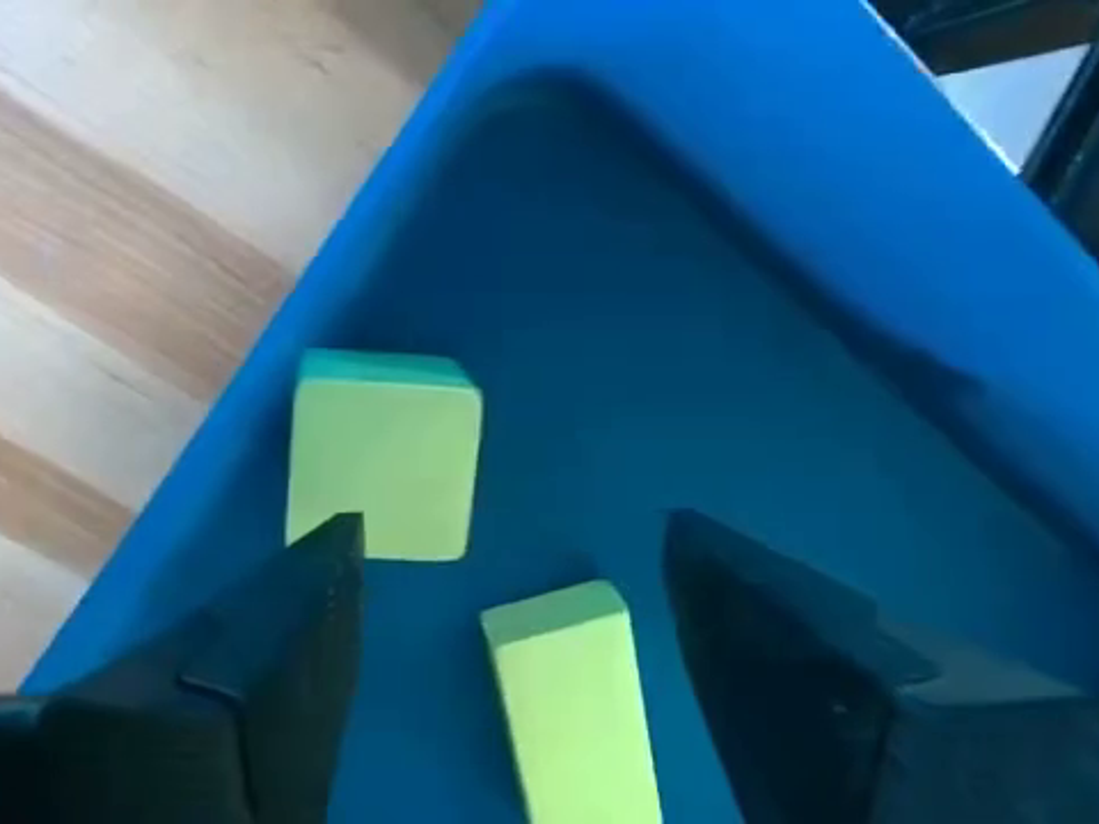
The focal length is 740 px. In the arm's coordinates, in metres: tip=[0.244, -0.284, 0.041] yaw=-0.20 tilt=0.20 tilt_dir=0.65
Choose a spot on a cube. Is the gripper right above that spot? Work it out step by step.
Cube: pixel (383, 452)
Spot straight below the gripper: (471, 458)
Error right in the image ≈ -0.019 m
Error up in the image ≈ 0.010 m
Image right, in the arm's axes = (cos(yaw), sin(yaw)) = (cos(-0.20), sin(-0.20)) = (0.980, -0.199)
Image up, in the arm's axes = (-sin(yaw), cos(yaw)) = (0.199, 0.980)
Move = error right × image right + error up × image up = -0.019 × (0.980, -0.199) + 0.010 × (0.199, 0.980) = (-0.017, 0.014) m
New position = tip + move = (0.244, -0.284) + (-0.017, 0.014) = (0.227, -0.270) m
Length of the move = √((-0.017)² + 0.014²) = 0.022 m
Lined up (within 0.02 m)? 0.022 ≥ 0.02, so no
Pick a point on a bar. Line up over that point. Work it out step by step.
Bar: pixel (571, 671)
Spot straight below the gripper: (471, 458)
Error right in the image ≈ 0.019 m
Error up in the image ≈ -0.041 m
Image right, in the arm's axes = (cos(yaw), sin(yaw)) = (cos(-0.20), sin(-0.20)) = (0.980, -0.199)
Image up, in the arm's axes = (-sin(yaw), cos(yaw)) = (0.199, 0.980)
Move = error right × image right + error up × image up = 0.019 × (0.980, -0.199) + (-0.041) × (0.199, 0.980) = (0.010, -0.044) m
New position = tip + move = (0.244, -0.284) + (0.010, -0.044) = (0.254, -0.328) m
Length of the move = √(0.010² + (-0.044)²) = 0.045 m
Lined up already (within 0.02 m)? 0.045 ≥ 0.02, so no
